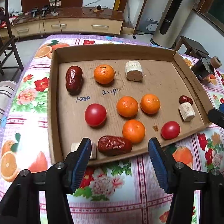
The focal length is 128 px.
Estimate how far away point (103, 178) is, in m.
0.156
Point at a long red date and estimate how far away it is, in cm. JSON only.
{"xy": [114, 145], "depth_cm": 15.3}
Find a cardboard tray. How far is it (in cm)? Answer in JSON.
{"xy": [113, 49], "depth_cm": 25.0}
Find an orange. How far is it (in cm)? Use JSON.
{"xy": [133, 131], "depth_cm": 17.1}
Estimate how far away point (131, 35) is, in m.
1.873
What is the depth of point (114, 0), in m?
1.446
